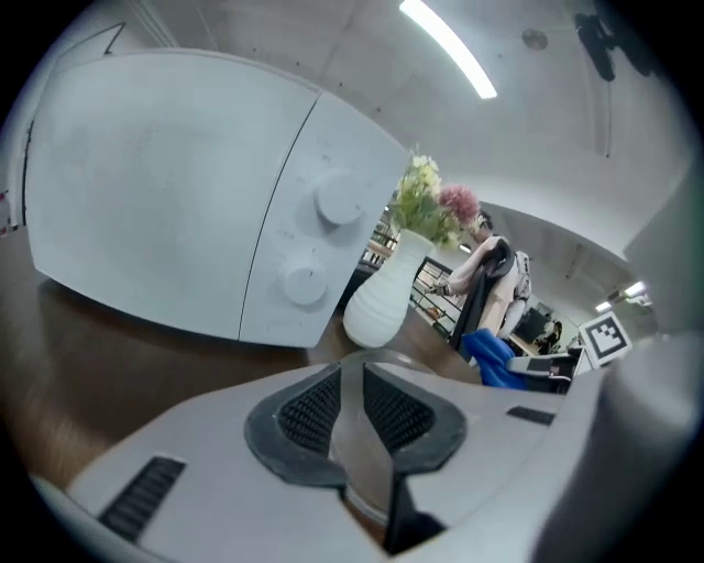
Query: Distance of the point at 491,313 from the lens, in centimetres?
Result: Roughly 55.7 centimetres
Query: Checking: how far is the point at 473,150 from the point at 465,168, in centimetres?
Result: Roughly 39.8 centimetres
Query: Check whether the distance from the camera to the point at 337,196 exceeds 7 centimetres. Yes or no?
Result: Yes
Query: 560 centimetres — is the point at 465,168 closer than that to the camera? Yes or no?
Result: Yes
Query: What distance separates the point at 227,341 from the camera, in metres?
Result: Roughly 0.167 metres
